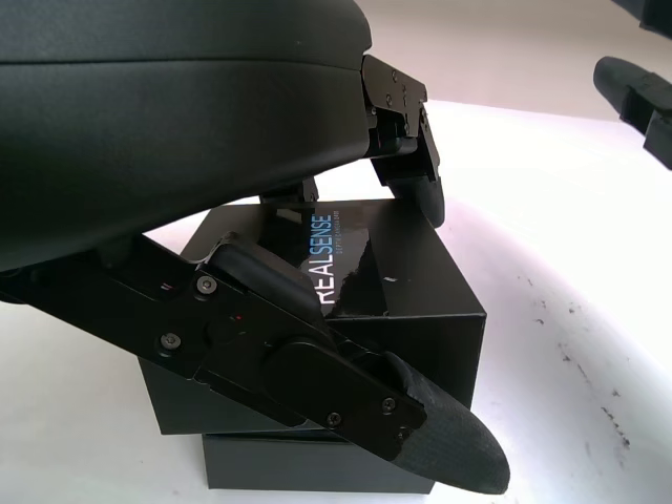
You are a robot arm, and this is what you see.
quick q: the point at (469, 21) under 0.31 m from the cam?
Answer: no
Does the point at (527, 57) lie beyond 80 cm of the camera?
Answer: no
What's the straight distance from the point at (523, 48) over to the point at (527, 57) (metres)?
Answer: 0.012 m
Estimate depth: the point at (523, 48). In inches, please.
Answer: 19.6 in
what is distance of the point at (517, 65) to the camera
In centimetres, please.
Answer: 50.9 cm
